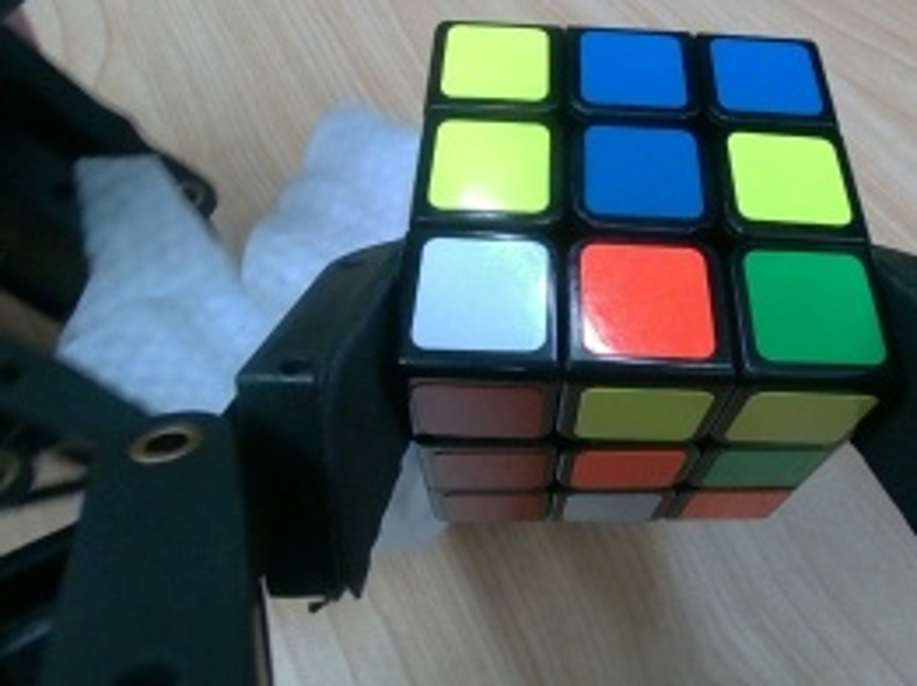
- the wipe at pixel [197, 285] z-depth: 0.132 meters
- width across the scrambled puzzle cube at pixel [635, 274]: 0.049 meters
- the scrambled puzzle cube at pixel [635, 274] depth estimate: 0.078 meters
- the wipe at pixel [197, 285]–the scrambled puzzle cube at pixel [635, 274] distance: 0.088 meters
